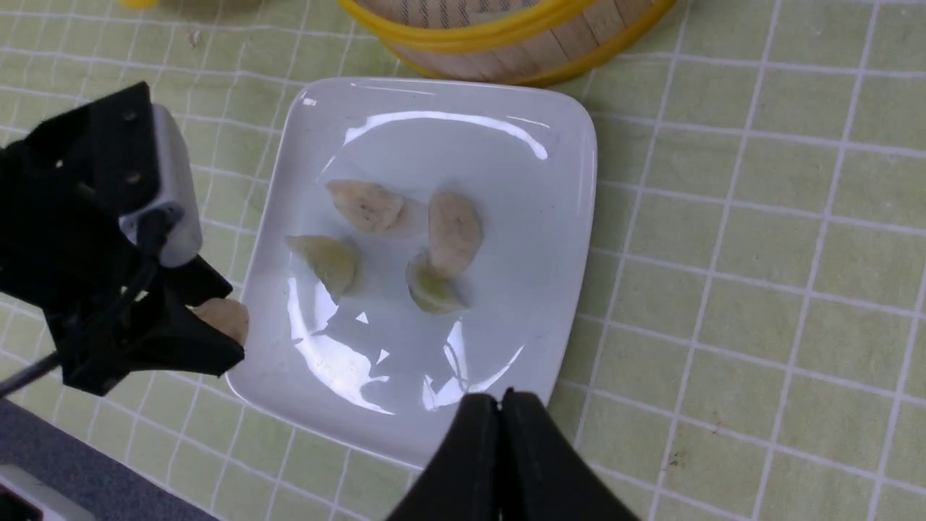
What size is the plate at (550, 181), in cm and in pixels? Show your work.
Actual size ≈ 23.7 cm
Opposite edges: (372, 452), (462, 82)
Size in the image = √((462 − 372)² + (452 − 82)²) = 381 px
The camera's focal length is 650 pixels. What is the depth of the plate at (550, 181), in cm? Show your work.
Distance = focal length × actual size ÷ size in the image = 650 × 23.7 ÷ 381 = 40.4 cm
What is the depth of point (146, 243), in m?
0.257
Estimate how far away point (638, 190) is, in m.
0.378
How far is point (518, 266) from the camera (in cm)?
39.5
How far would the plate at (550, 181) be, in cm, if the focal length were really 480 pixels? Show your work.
Distance = focal length × actual size ÷ size in the image = 480 × 23.7 ÷ 381 = 29.9 cm
